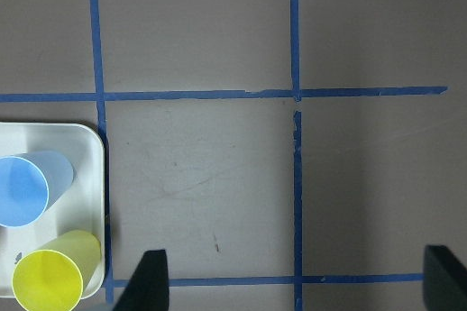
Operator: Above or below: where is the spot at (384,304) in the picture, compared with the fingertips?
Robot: below
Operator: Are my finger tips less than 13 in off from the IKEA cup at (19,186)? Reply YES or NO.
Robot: NO
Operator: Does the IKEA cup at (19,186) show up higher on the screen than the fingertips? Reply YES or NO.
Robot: YES
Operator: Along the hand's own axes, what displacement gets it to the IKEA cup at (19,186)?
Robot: left by 11.6 in / down by 2.8 in / forward by 12.3 in
